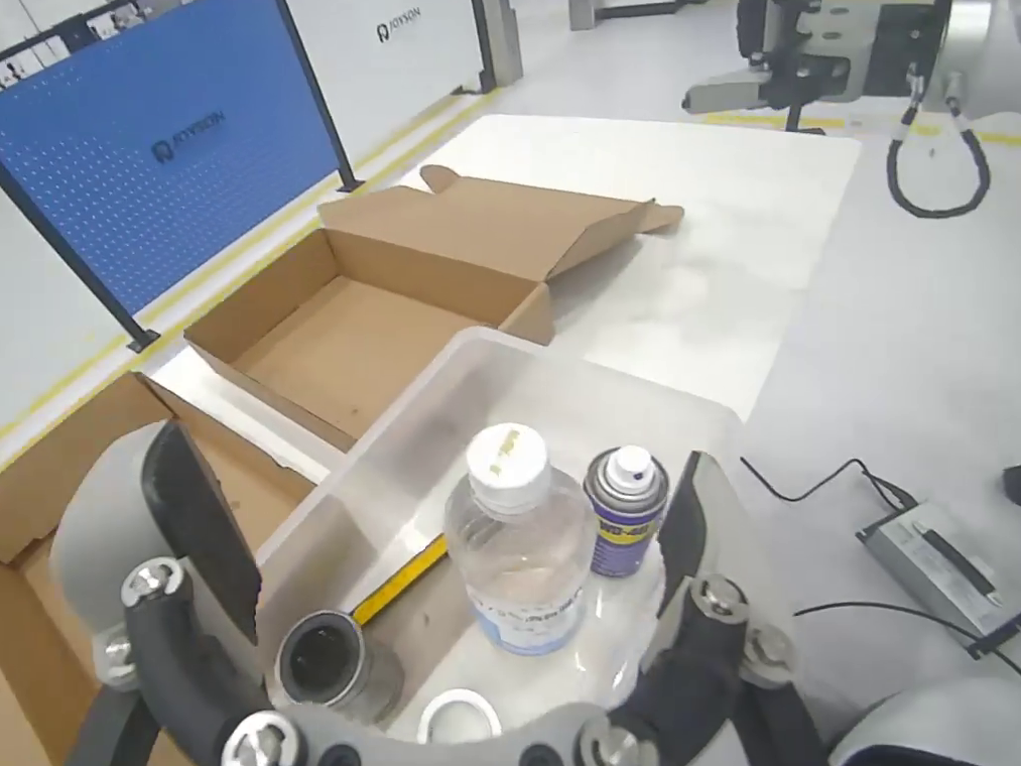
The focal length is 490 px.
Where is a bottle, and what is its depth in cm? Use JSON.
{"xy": [518, 522], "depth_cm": 19.4}
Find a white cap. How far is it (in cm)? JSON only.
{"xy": [505, 456], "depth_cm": 18.5}
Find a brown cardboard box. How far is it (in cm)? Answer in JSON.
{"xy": [349, 315], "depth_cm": 56.5}
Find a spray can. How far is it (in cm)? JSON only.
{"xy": [626, 485], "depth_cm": 24.2}
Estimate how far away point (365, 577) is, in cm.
35.3
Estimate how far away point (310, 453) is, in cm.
44.8
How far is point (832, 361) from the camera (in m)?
1.230
